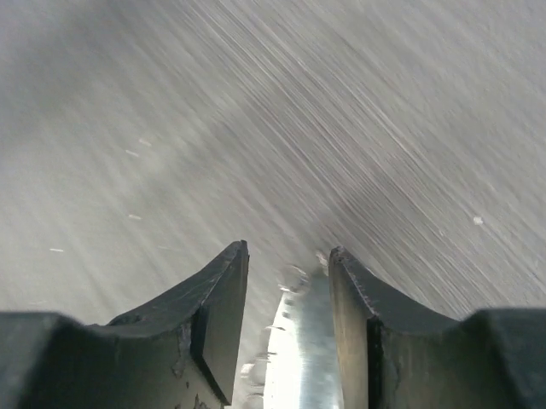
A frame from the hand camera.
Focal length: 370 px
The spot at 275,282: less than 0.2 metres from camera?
No.
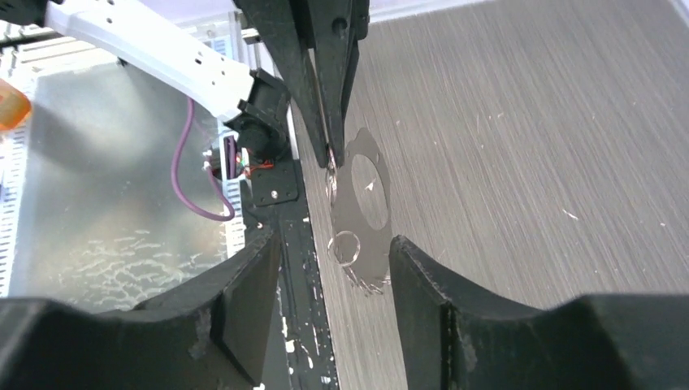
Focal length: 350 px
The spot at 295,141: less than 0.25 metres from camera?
No.
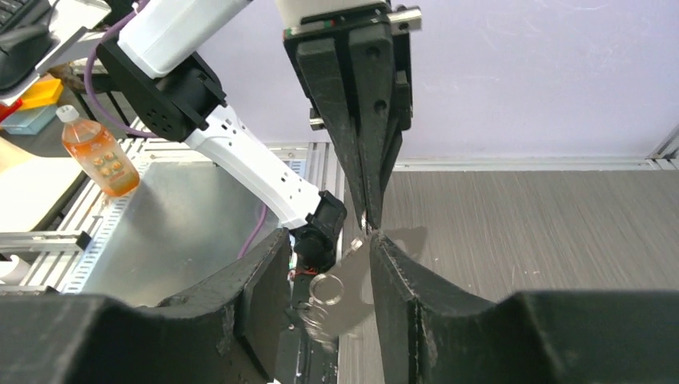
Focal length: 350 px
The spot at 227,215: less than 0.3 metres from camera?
No.
